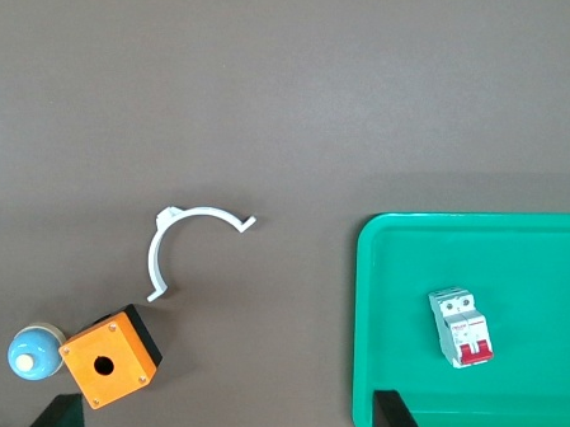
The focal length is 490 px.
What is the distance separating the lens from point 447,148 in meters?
0.546

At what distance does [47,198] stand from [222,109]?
0.227 metres

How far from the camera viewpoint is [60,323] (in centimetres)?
57.1

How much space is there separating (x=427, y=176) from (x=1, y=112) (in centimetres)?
48.2

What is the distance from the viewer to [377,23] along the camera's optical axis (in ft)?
1.735

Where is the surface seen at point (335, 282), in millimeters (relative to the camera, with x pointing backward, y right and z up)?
(-565, 57, -79)

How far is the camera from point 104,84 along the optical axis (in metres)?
0.536

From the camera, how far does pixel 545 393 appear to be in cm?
58.0

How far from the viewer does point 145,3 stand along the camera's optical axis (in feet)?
1.724

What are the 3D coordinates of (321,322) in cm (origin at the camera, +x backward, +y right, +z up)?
(-57.0, 4.2, -12.6)

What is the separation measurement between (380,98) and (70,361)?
43.7 cm

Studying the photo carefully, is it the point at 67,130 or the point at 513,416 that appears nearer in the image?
the point at 67,130

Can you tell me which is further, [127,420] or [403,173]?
[127,420]

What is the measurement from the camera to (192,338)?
0.573 m

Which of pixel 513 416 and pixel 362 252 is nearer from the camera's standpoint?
pixel 362 252

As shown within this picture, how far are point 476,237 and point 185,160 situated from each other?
335 mm

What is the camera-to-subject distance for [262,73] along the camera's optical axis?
0.535 metres

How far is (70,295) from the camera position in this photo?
0.567 metres

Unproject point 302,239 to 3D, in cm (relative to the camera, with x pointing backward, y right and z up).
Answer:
(-55.8, 2.0, -3.0)

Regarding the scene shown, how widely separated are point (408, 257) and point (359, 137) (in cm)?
14.5

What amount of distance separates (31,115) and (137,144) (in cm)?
12.6
